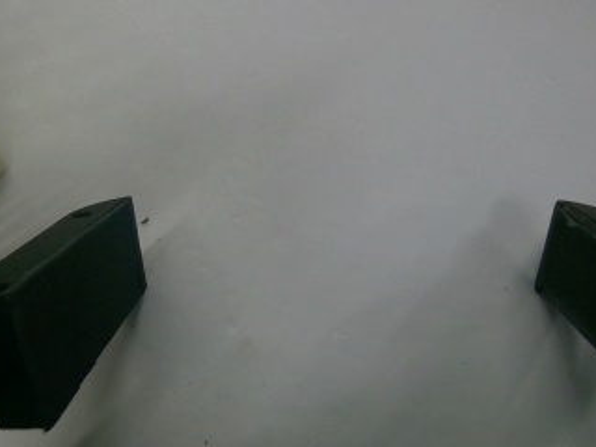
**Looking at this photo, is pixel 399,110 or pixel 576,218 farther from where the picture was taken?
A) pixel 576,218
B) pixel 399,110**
B)

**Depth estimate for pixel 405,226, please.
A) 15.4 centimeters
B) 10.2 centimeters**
B)

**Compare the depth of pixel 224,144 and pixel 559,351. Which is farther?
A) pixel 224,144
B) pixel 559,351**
A)

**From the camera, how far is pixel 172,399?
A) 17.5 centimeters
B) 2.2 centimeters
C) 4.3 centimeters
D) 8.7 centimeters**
D)

